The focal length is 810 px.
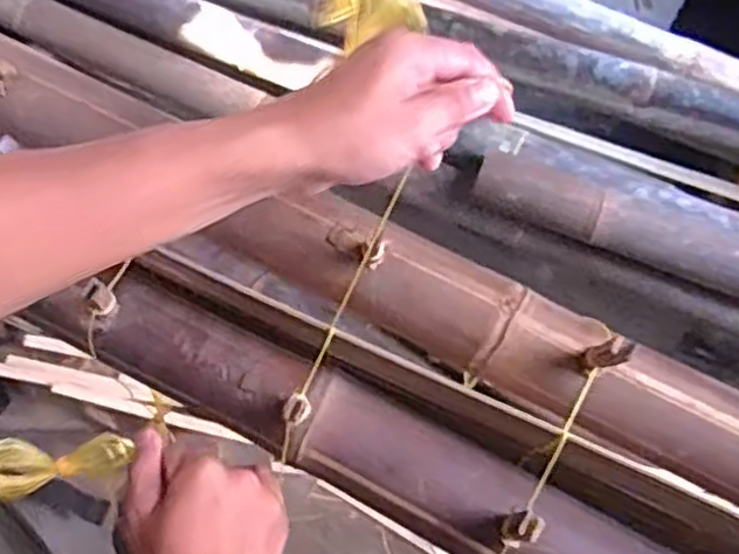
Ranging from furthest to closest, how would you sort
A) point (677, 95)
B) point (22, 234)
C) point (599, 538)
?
point (677, 95) > point (599, 538) > point (22, 234)

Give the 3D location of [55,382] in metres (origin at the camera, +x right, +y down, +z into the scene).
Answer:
(-0.547, 0.185, 1.381)

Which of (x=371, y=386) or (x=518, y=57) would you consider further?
(x=518, y=57)

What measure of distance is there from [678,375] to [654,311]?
23.72 inches

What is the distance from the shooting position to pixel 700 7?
2.08 m

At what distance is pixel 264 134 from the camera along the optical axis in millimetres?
402

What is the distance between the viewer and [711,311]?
109.3 cm

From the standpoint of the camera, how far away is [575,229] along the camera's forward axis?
105.8 cm

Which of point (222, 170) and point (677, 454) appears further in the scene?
point (677, 454)

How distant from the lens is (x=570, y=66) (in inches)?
45.66

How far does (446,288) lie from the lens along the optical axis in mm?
555

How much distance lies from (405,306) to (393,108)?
187mm

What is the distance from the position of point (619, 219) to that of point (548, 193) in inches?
3.52

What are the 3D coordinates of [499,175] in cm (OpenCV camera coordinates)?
(16.6, -13.0, 106.2)

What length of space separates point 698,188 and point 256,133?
0.98 metres

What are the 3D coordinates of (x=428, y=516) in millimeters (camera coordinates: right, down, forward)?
(37, 152, 524)

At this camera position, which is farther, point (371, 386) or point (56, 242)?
point (371, 386)

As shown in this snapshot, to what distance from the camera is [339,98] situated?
1.347ft

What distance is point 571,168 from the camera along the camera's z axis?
1.10m

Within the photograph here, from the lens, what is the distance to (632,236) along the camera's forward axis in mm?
1039

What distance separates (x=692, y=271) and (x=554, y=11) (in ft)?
1.59

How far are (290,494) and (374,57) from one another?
43.28 inches

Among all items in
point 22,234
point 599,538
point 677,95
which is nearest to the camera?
point 22,234
